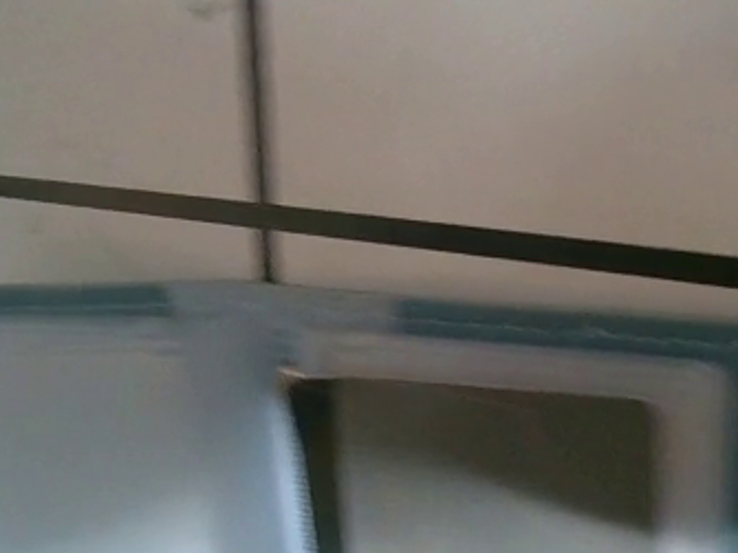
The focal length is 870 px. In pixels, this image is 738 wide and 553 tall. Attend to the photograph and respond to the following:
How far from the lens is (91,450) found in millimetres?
137

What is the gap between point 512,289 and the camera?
117mm

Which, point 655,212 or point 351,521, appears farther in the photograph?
point 351,521

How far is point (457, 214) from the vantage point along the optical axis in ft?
0.392

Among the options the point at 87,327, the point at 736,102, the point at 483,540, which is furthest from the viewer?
the point at 87,327

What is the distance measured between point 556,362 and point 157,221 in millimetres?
72

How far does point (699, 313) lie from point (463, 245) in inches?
1.30

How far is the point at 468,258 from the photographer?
0.394ft

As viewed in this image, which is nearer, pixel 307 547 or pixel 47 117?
pixel 307 547

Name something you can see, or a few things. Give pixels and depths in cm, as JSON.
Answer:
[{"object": "pale grey credit card", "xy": [492, 518], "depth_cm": 11.9}]

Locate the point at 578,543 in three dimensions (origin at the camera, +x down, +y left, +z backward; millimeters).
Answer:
(36, -28, -113)

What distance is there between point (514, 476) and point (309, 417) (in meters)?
0.033

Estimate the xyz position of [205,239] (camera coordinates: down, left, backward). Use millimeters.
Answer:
(-6, 26, -144)

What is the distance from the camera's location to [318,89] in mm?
127

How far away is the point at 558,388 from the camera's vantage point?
0.370 feet

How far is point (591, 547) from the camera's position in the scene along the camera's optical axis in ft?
0.368

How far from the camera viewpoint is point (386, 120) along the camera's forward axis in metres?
0.122

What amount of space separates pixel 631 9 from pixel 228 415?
79 mm
